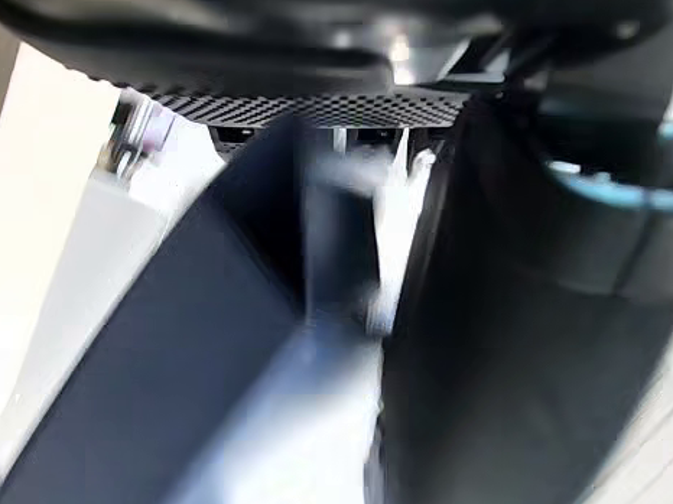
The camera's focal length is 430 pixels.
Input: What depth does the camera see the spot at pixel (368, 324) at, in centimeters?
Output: Roughly 7.4 cm
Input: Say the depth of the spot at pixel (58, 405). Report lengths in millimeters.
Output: Roughly 89 mm
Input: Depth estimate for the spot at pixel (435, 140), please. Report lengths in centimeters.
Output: Roughly 11.7 cm
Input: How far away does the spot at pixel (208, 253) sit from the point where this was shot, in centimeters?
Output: Roughly 7.7 cm
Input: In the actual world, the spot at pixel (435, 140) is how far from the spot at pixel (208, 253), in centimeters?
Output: Roughly 7.0 cm
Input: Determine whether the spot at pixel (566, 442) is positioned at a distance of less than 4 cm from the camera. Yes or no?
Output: No
